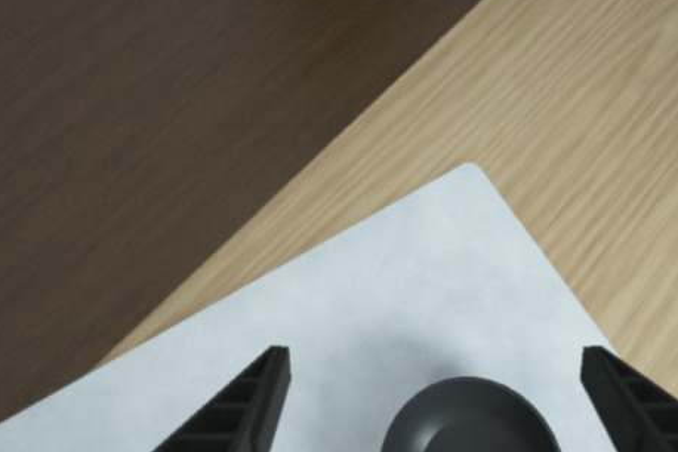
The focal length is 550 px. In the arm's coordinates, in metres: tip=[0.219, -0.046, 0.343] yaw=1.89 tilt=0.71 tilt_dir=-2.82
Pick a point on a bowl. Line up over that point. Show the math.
Bowl: at (470, 449)
Where the gripper would land, going straight down: (412, 405)
Error right in the picture ≈ 0.041 m
Error up in the picture ≈ -0.028 m
Picture right, in the arm's axes = (cos(yaw), sin(yaw)) = (cos(1.89), sin(1.89)) = (-0.314, 0.949)
Picture up, in the arm's axes = (-sin(yaw), cos(yaw)) = (-0.949, -0.314)
Move = error right × picture right + error up × picture up = 0.041 × (-0.314, 0.949) + (-0.028) × (-0.949, -0.314) = (0.014, 0.048) m
New position = tip + move = (0.219, -0.046) + (0.014, 0.048) = (0.233, 0.002) m
Distance to move = √(0.014² + 0.048²) = 0.050 m
Lined up before the move (within 0.02 m)? 0.050 ≥ 0.02, so no
